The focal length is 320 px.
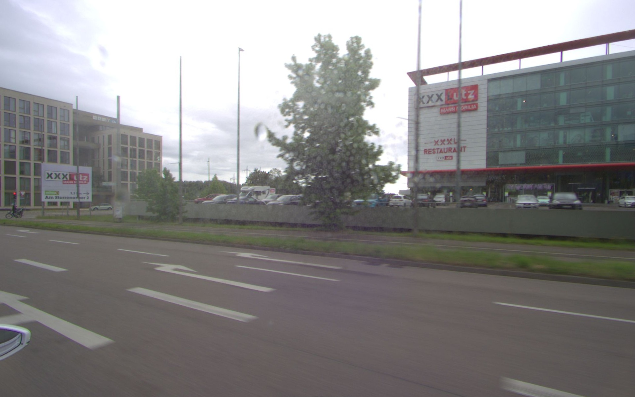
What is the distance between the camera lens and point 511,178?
62.6m

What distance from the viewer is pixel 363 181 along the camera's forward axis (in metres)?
16.4

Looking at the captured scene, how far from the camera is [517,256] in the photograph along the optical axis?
8.54 meters

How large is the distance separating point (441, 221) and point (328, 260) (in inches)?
468

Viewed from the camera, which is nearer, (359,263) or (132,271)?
(132,271)

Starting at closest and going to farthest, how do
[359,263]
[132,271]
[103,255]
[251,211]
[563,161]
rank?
[132,271], [359,263], [103,255], [251,211], [563,161]

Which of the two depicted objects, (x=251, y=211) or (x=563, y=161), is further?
(x=563, y=161)

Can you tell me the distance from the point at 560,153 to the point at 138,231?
6857 centimetres

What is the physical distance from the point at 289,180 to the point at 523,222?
40.8 feet

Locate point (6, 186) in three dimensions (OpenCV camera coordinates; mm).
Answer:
(-71232, -3955, 74199)

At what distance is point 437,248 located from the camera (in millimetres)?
10069

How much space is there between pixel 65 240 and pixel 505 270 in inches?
671

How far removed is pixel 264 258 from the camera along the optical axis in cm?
967

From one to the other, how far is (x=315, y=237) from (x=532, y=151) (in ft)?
207

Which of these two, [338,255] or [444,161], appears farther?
[444,161]

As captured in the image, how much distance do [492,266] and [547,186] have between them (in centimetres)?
5684

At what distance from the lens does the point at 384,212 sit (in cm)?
2083

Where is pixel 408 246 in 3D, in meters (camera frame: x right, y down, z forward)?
(2.88, 1.28, 10.28)

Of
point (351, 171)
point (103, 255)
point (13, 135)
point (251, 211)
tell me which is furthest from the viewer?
point (13, 135)

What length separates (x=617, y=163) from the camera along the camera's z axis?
50450 millimetres

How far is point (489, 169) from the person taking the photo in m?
59.3

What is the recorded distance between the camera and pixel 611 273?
684cm

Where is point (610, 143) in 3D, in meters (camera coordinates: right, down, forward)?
(49.83, -9.96, 55.30)
